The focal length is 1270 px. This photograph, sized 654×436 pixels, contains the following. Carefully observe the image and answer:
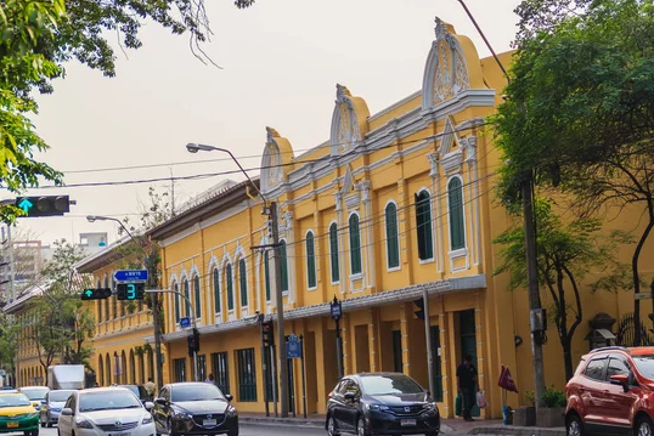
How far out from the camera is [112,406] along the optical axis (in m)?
27.3

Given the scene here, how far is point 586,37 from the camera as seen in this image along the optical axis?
23644 millimetres

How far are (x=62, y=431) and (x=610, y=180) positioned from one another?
15.1 meters

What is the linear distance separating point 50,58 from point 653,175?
48.5 feet

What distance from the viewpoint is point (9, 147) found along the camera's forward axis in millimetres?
12724

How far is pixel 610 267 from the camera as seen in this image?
34.8 meters

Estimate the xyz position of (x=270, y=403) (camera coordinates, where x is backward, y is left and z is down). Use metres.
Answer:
(-51.70, 2.30, 7.56)

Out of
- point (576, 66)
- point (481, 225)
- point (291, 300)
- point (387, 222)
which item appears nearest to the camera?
point (576, 66)

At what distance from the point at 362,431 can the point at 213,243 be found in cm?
3122

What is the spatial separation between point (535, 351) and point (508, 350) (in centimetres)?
588

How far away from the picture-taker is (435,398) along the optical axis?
119 feet

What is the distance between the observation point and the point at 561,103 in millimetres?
23433

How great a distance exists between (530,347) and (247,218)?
21.0 meters

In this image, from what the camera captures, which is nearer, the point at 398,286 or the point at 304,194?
the point at 398,286

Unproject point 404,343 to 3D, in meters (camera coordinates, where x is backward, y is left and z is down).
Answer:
(-38.04, -2.31, 3.75)

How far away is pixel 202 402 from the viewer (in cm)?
3194

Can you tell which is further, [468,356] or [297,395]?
[297,395]

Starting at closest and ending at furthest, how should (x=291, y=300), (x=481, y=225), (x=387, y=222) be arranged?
(x=481, y=225)
(x=387, y=222)
(x=291, y=300)

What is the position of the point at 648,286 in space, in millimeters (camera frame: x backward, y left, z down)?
(-35153, -8923, 1889)

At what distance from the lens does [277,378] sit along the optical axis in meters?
48.9

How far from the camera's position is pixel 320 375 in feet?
151

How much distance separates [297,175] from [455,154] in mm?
13331

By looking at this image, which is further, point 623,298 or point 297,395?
point 297,395
